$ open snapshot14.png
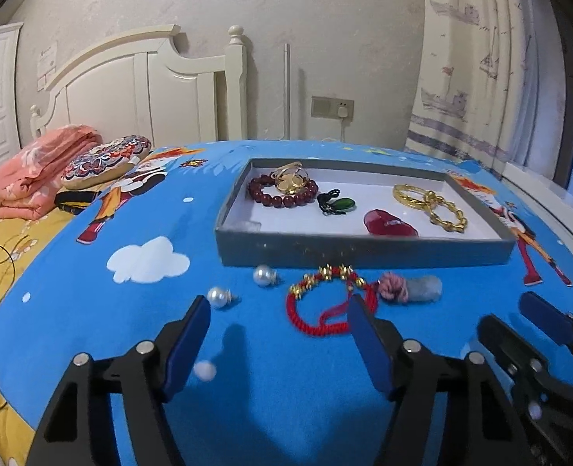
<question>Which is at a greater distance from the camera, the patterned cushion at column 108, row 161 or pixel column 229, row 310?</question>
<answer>The patterned cushion at column 108, row 161</answer>
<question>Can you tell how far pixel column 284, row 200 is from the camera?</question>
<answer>10 inches</answer>
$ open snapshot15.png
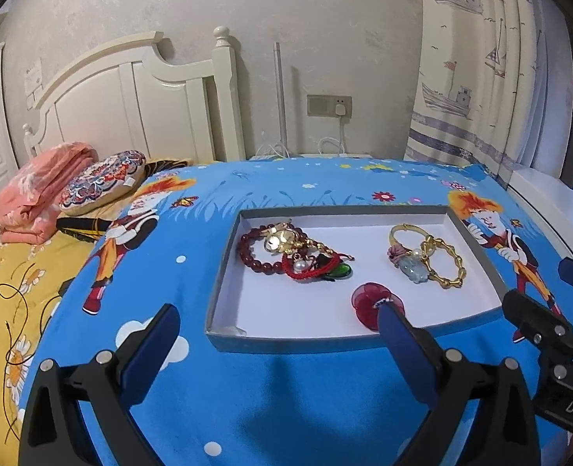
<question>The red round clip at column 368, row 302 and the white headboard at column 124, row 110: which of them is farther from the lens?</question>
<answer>The white headboard</answer>
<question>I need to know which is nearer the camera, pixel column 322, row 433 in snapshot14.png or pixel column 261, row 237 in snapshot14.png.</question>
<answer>Pixel column 322, row 433 in snapshot14.png</answer>
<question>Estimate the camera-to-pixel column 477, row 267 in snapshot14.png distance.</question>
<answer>7 inches</answer>
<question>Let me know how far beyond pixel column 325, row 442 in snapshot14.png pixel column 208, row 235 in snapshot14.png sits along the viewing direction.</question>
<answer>5 inches</answer>
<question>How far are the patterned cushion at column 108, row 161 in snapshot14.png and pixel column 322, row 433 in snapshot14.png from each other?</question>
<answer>32 inches</answer>
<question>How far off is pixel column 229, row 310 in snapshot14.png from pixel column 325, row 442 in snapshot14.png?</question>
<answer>4 inches</answer>
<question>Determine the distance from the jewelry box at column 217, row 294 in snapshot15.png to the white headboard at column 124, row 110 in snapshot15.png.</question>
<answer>42 inches</answer>
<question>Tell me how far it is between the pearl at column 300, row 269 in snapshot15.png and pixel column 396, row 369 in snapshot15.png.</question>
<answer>5 inches</answer>
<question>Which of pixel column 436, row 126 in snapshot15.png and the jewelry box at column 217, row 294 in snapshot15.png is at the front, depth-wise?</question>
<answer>The jewelry box at column 217, row 294 in snapshot15.png</answer>
